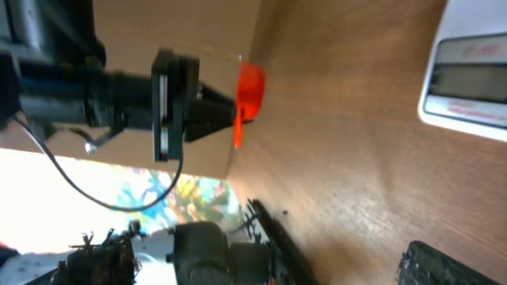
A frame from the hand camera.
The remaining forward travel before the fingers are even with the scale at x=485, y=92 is 11 centimeters.
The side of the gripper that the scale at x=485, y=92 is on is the right.
